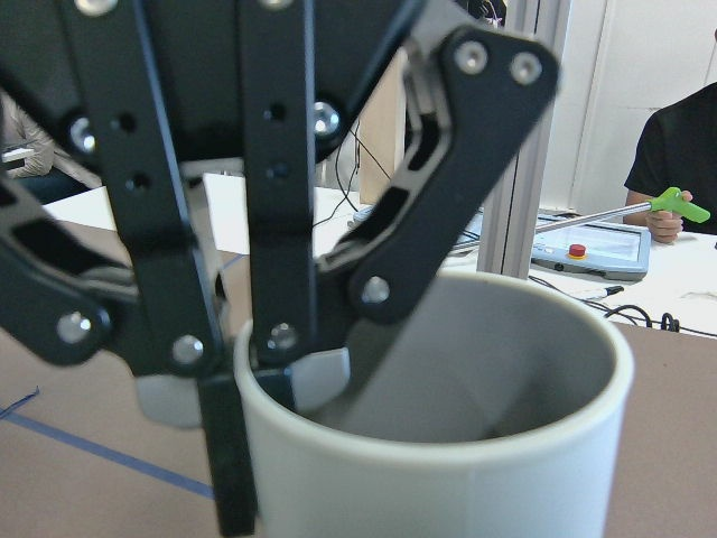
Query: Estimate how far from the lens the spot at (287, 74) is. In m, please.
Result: Depth: 0.085m.
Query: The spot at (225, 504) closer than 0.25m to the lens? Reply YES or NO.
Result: YES
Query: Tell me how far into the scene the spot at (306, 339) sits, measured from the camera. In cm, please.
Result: 10.2cm.
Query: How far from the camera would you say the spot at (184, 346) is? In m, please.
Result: That's 0.098m.
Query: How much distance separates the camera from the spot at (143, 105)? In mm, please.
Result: Roughly 82mm.
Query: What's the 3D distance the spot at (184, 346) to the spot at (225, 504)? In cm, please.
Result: Around 4.0cm.
